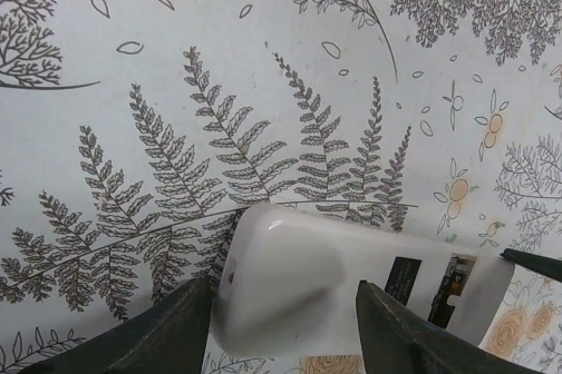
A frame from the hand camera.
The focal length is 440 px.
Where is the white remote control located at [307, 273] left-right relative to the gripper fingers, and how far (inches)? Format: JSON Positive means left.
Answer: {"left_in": -0.3}
